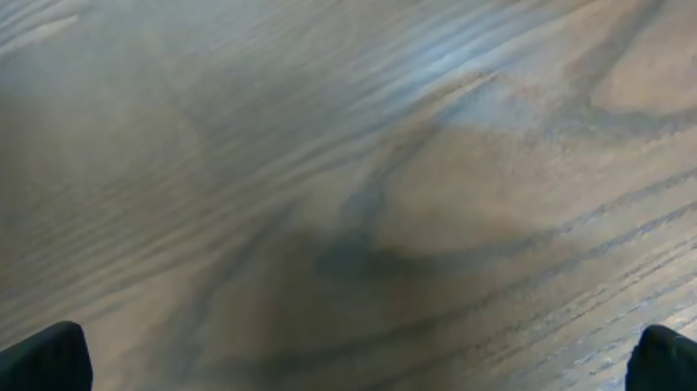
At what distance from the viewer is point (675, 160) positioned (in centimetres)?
21.2

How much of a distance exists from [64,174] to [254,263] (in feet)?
0.391

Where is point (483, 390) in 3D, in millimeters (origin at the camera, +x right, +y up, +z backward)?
(48, -70, -204)

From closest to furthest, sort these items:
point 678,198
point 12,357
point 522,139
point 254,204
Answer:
point 12,357, point 678,198, point 522,139, point 254,204

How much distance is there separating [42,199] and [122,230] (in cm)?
5.3

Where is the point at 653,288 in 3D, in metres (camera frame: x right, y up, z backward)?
(0.109, -0.033, -0.200)

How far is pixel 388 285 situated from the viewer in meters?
0.224

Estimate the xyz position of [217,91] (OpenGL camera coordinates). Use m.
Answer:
(-0.066, 0.052, -0.277)

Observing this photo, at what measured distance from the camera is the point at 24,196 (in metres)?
0.284

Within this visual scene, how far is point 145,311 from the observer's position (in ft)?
0.809

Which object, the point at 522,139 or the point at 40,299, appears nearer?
the point at 522,139

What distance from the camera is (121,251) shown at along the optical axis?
10.23 inches

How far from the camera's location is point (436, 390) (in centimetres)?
20.8

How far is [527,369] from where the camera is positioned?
0.664 feet

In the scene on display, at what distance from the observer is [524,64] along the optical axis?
0.791 feet

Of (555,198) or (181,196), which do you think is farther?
(181,196)

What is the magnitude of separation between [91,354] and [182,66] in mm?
145

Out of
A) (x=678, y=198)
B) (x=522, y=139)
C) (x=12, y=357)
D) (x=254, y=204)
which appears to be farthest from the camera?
(x=254, y=204)

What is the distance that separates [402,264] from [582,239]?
70 mm

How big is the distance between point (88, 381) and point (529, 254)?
163 mm

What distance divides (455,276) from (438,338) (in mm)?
24

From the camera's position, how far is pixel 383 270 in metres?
0.227

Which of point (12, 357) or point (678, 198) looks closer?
point (12, 357)
